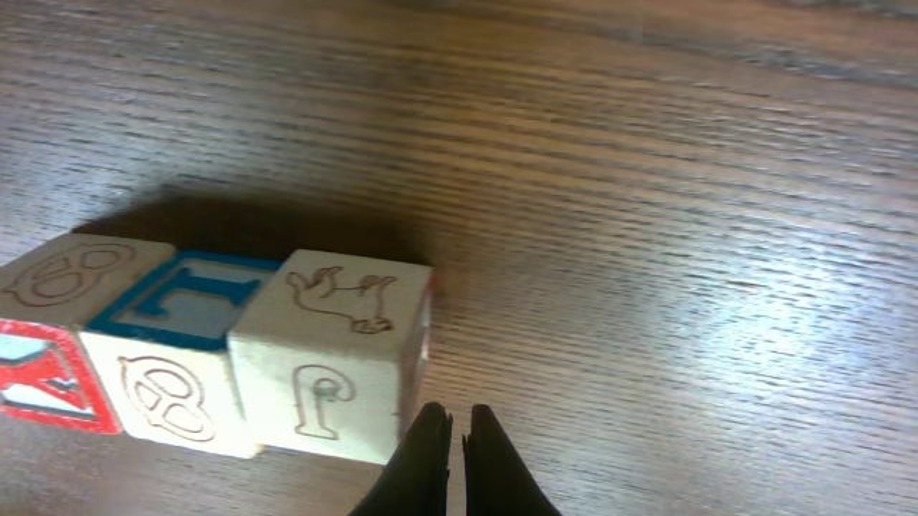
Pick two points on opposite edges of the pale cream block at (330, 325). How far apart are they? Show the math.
True size ≈ 3.9 cm
Endpoints: (312, 452), (340, 255)
Apparent size = sqrt((340 - 312)^2 + (452 - 255)^2) = 199 px
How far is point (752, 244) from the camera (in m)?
0.088
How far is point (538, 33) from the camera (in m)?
0.076
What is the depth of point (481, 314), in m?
0.106
